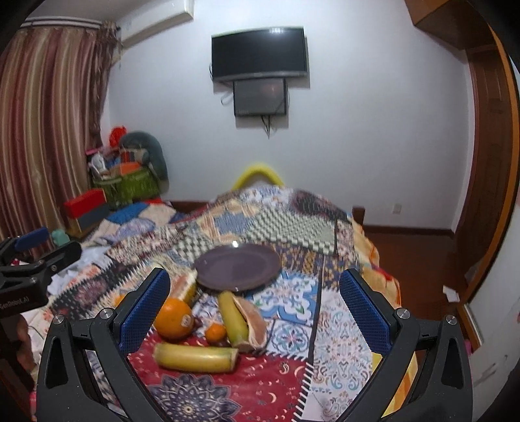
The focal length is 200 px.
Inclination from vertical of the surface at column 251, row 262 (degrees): 79
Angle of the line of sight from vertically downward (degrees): 68
